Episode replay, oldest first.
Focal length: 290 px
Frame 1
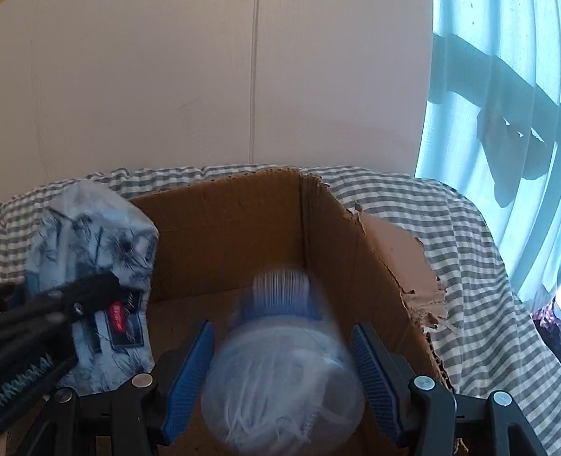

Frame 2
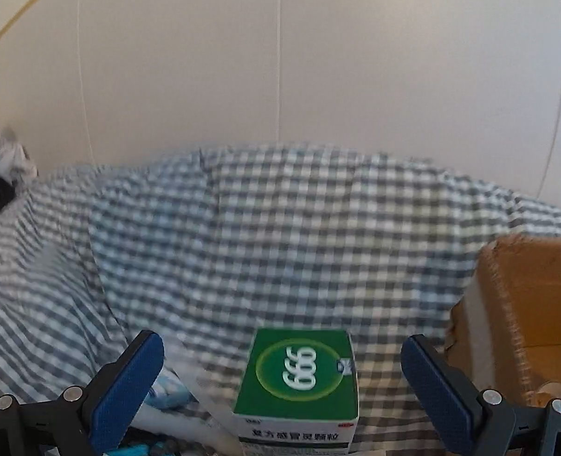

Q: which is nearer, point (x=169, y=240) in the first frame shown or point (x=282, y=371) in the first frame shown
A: point (x=282, y=371) in the first frame shown
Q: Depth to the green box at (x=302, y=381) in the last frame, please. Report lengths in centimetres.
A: 16.5cm
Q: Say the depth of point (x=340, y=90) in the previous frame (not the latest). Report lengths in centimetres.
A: 43.9cm
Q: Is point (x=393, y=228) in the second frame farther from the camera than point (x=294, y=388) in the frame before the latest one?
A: yes
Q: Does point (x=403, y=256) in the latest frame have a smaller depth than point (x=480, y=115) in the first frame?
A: yes
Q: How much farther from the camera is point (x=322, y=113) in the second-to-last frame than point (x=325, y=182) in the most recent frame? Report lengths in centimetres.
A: 14.8cm
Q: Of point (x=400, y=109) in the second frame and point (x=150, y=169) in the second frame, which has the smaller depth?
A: point (x=400, y=109) in the second frame
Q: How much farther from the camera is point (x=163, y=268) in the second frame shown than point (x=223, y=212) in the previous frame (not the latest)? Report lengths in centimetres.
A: 4.7cm
